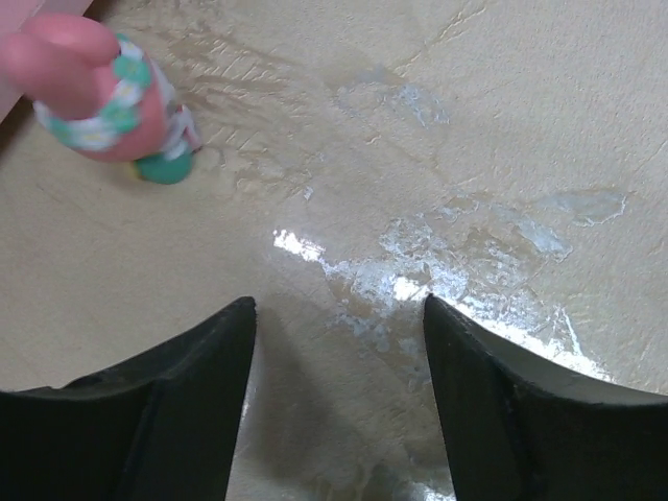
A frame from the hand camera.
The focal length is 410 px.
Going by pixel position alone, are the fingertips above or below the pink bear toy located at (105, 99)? The fingertips appear below the pink bear toy located at (105, 99) in the image.
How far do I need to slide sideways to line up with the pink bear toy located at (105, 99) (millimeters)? From here, 71 mm left.
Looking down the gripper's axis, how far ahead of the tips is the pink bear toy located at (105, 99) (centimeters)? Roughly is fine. It's 3 cm.
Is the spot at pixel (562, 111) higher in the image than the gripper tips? Yes.
